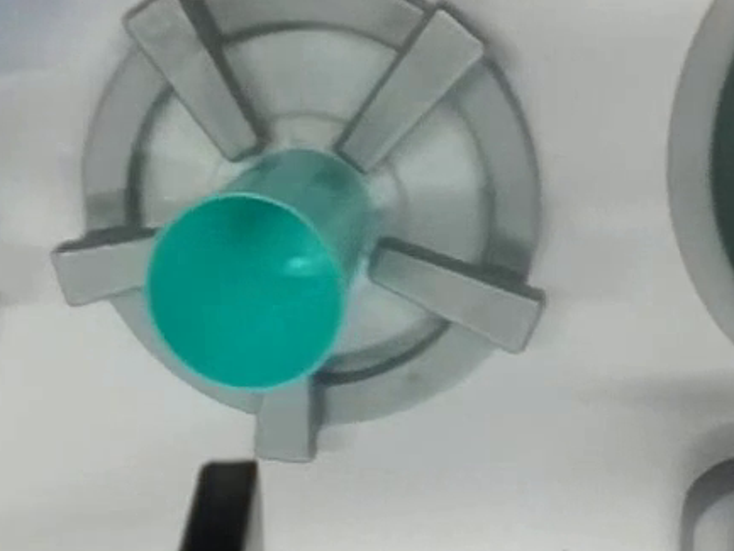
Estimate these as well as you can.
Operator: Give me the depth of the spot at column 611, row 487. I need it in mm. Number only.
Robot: 398
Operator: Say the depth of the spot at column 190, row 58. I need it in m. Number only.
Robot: 0.363
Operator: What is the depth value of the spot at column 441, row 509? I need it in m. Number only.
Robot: 0.411
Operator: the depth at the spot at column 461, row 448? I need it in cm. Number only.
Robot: 40.3
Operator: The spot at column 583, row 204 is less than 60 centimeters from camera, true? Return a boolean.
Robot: true
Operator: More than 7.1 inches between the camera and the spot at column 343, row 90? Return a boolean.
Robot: true
